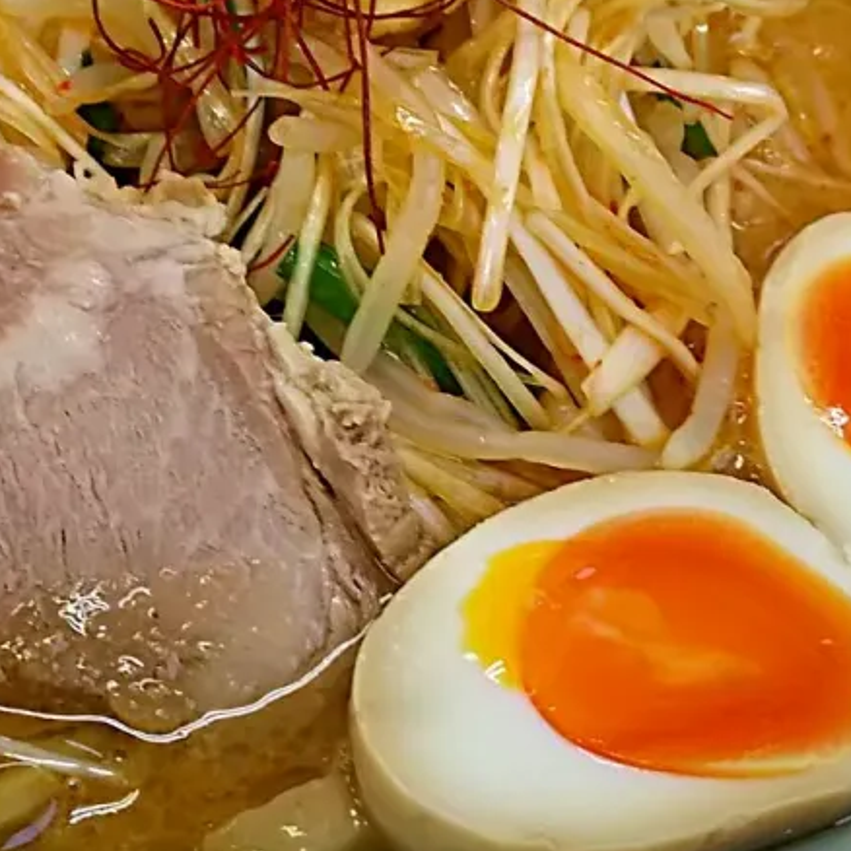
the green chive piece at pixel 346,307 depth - 260 mm.
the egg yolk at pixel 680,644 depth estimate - 229 mm.
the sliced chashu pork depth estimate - 244 mm.
